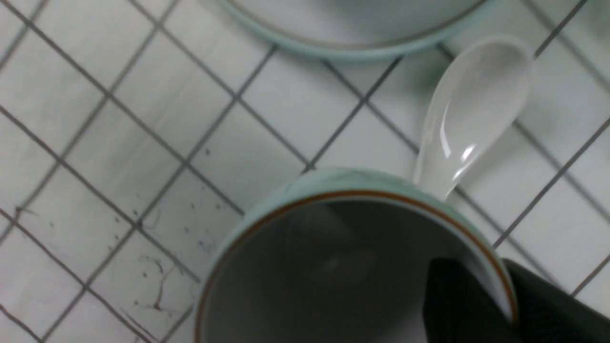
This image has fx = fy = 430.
Prompt: What is the Euclidean distance between the surface at (x=55, y=287) and the surface at (x=327, y=135) in inches?
Response: 6.3 inches

Prompt: What distance is the surface at (x=453, y=114) from the camera at in inches?
Response: 7.9 inches

Prompt: Looking at this photo, what's the depth of the surface at (x=327, y=135) in inches?
Response: 8.5 inches

